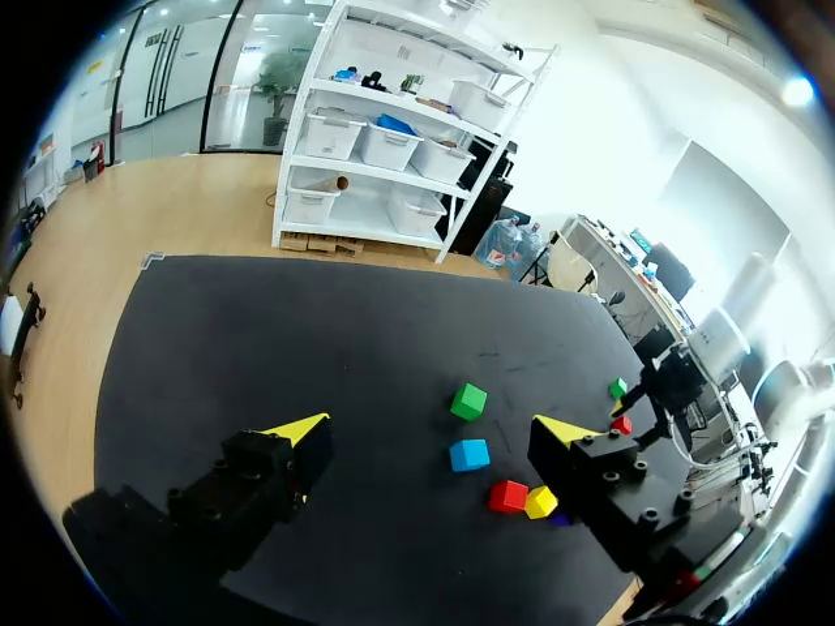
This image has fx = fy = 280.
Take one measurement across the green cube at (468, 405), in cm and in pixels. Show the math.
Real span ≈ 4.1 cm
Edge pixels: (462, 418), (477, 387)
Span in the image = √((477 - 462)² + (418 - 387)²) = 34 px
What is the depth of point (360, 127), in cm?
105.5
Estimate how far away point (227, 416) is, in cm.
20.0
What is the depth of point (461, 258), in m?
2.117
